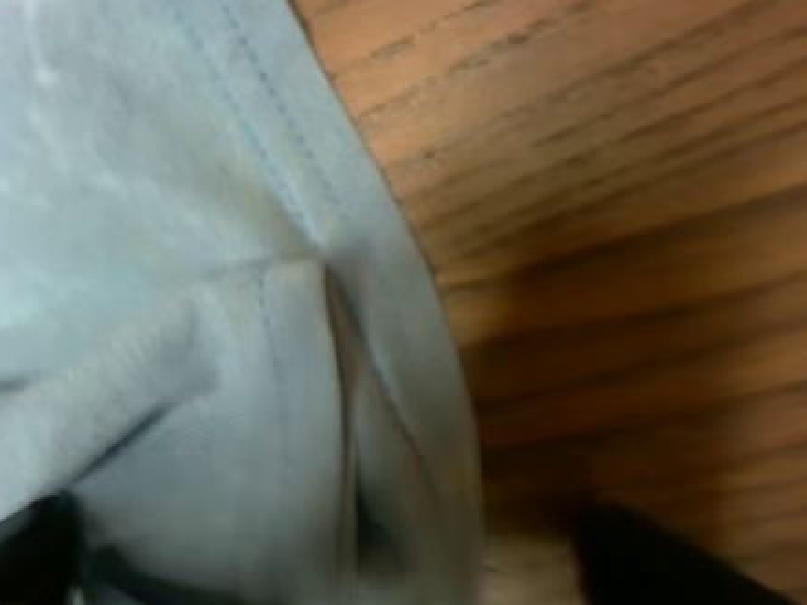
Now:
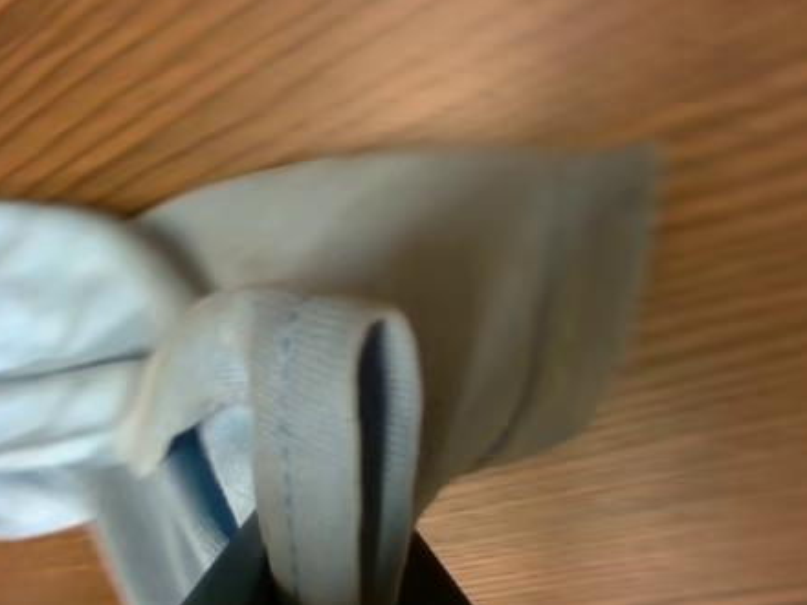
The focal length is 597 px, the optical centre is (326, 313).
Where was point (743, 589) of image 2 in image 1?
out of view
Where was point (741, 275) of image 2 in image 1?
out of view
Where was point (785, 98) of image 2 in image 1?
out of view
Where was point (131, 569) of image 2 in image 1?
out of view
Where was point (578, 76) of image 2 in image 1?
out of view
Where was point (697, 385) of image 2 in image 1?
out of view
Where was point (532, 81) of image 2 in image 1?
out of view
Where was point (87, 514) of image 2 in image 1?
out of view
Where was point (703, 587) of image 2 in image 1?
out of view
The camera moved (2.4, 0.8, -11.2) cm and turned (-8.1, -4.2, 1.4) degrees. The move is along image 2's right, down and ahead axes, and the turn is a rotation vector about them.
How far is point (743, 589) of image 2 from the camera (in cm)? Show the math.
Same point in image 1: out of view, so can't triangulate
Depth ≈ 20.0 cm
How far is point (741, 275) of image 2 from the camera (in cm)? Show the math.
Same point in image 1: out of view, so can't triangulate
Depth ≈ 17.3 cm
